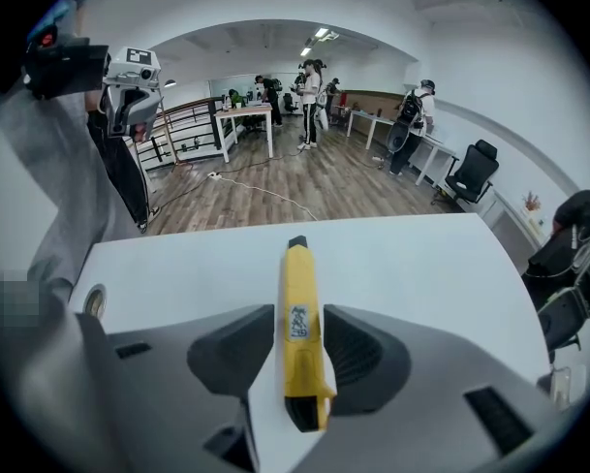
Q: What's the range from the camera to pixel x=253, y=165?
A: ~192.2 centimetres
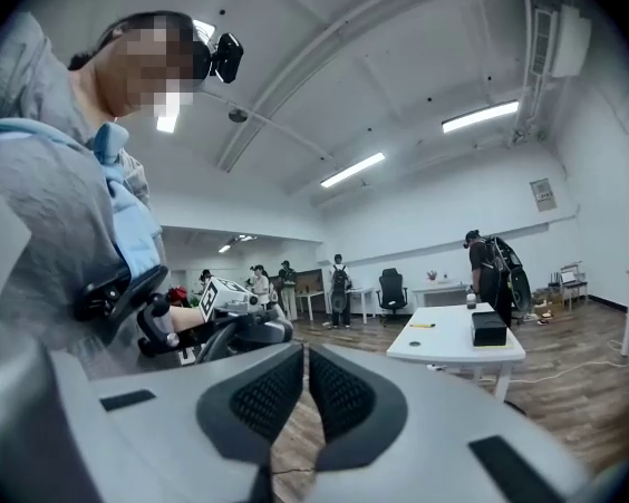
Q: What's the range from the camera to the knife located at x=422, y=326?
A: ~89.9 centimetres
